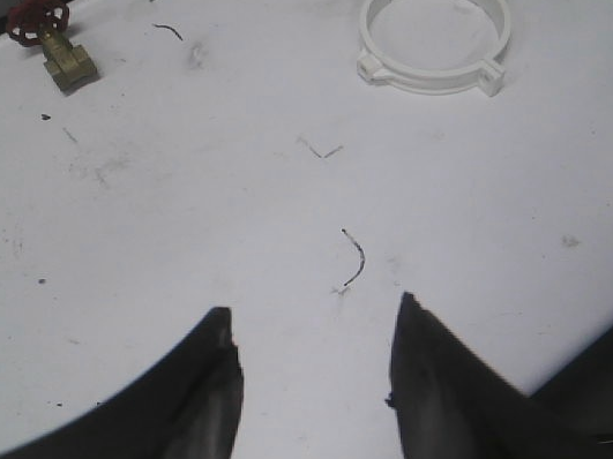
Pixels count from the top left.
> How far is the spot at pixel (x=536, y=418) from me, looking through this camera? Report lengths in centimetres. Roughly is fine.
8 centimetres
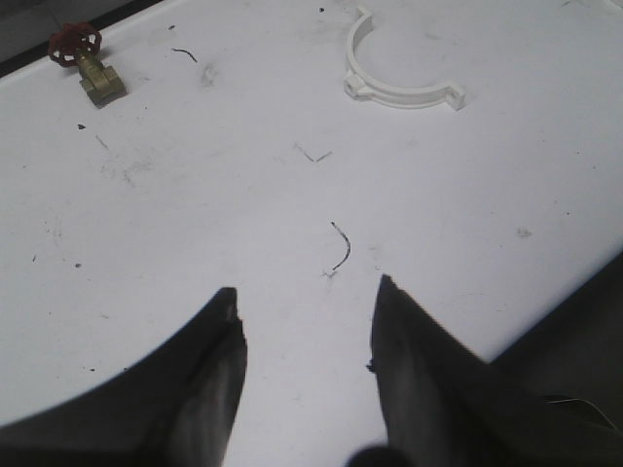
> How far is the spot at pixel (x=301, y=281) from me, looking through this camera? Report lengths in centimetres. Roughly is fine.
36 centimetres
